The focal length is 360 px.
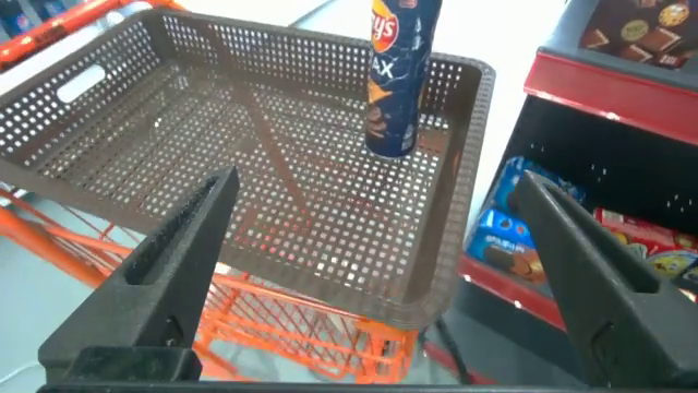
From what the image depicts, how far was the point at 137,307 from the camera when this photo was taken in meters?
0.073

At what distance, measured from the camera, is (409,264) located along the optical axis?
35.5cm

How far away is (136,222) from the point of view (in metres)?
0.311

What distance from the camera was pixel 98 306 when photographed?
0.237 ft

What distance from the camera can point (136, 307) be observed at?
73 mm

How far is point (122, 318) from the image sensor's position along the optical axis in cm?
7.0

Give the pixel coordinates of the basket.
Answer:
(218,164)

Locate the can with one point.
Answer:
[398,75]

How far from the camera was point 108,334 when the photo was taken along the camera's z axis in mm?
67
